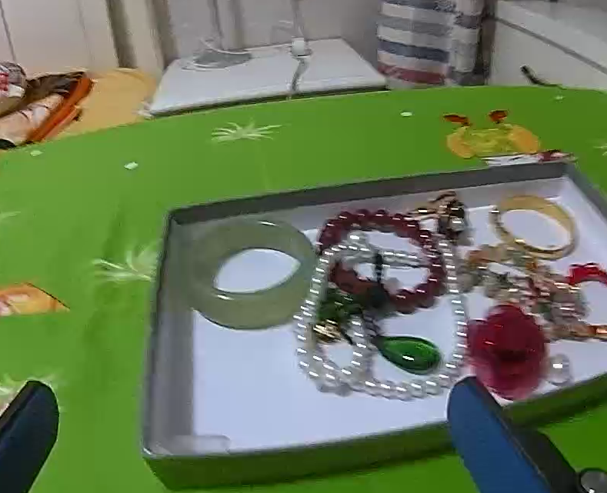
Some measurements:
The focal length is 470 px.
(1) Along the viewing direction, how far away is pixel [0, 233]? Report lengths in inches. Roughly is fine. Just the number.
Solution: 13
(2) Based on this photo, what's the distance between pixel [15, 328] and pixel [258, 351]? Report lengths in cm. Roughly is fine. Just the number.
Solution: 16
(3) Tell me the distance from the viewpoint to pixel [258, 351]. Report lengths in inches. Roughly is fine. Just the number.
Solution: 9
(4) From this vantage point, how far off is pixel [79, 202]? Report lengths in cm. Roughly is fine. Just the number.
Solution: 36
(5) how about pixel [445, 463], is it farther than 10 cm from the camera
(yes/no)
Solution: yes
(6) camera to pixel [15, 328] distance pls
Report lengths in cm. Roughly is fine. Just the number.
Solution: 25
